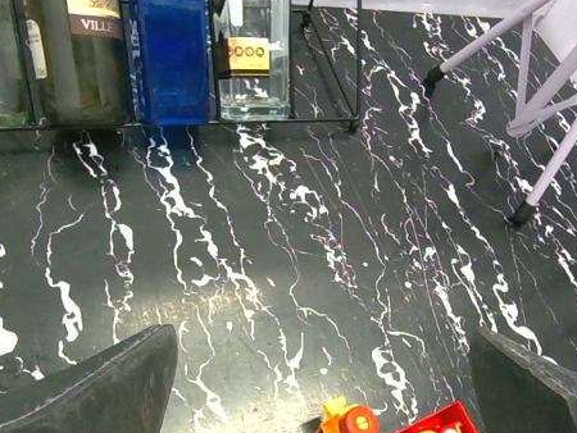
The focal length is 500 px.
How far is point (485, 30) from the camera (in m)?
0.830
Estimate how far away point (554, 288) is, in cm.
58.0
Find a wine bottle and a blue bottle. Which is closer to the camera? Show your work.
Wine bottle: at (72, 1), depth ≈ 39.6 cm
Blue bottle: at (168, 8), depth ≈ 43.8 cm
Comparison: 39.6 < 43.8
Closer: wine bottle
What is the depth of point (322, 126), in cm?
58.9
